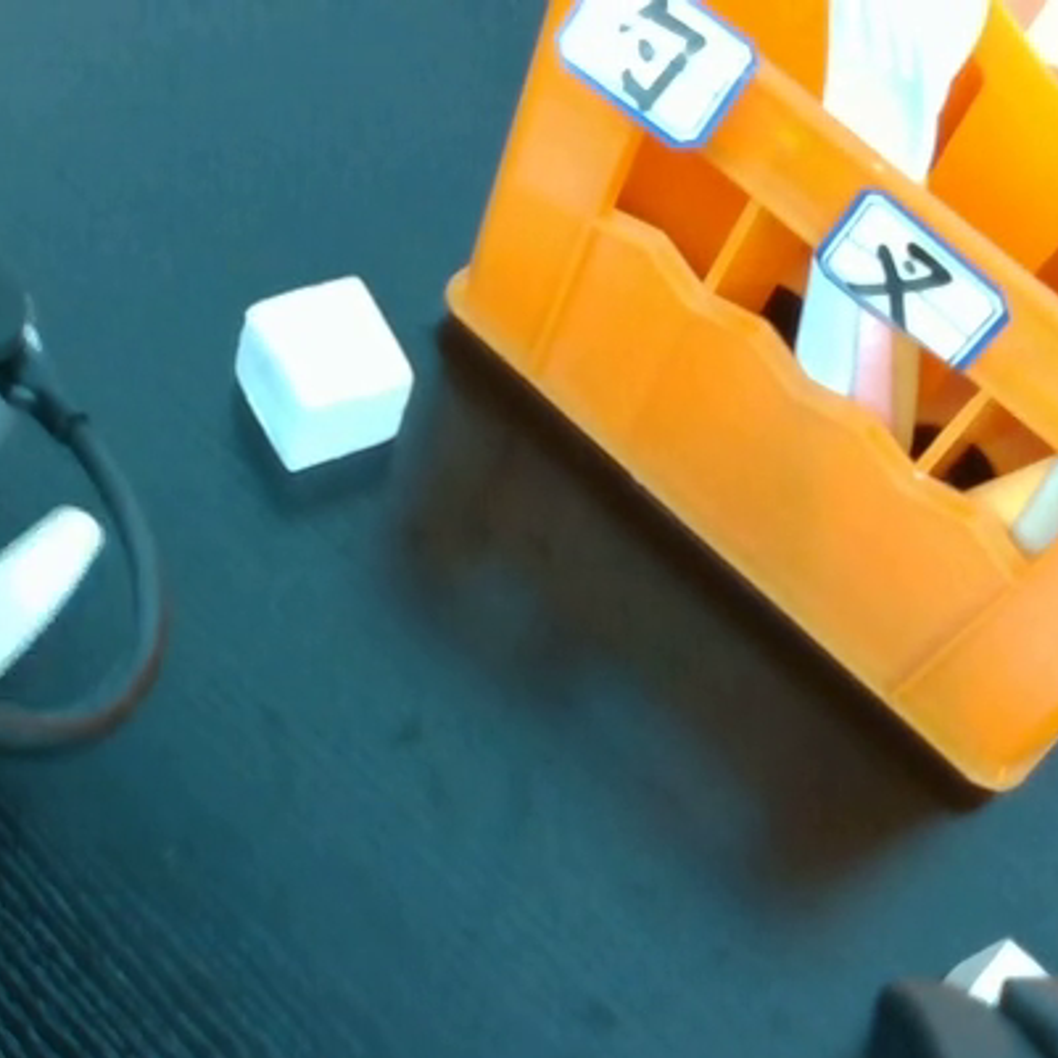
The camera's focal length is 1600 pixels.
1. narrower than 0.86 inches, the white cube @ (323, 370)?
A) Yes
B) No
B
